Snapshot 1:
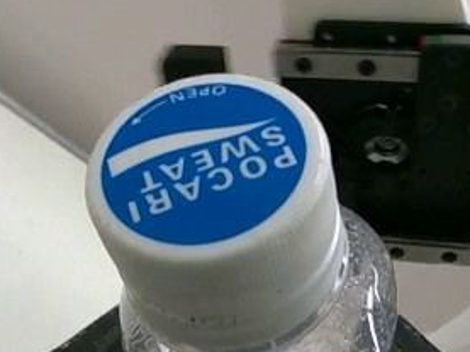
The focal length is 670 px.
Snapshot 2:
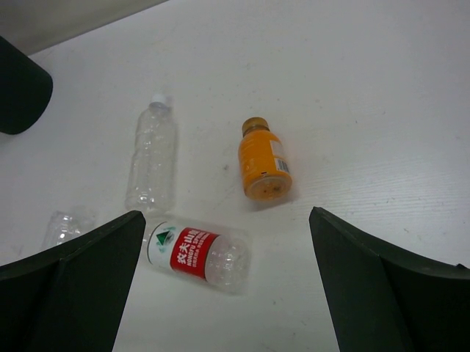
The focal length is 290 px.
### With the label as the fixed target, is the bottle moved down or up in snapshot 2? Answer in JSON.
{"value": "down"}

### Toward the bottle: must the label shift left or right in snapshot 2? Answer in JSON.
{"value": "right"}

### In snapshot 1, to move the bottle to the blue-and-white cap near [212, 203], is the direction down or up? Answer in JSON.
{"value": "up"}

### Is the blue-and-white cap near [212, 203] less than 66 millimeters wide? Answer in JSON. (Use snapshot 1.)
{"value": true}

